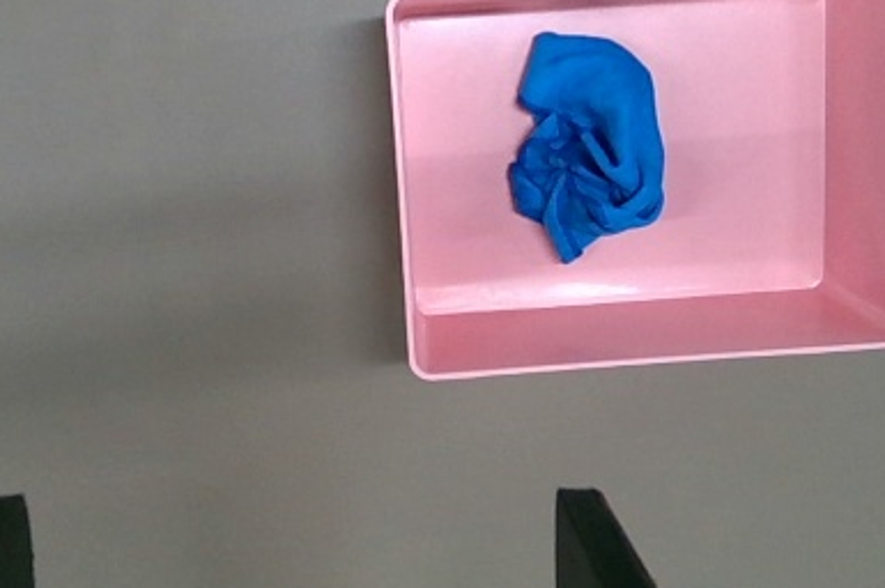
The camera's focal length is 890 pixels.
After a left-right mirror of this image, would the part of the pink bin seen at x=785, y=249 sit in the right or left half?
Left.
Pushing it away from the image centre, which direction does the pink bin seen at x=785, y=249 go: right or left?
Right.
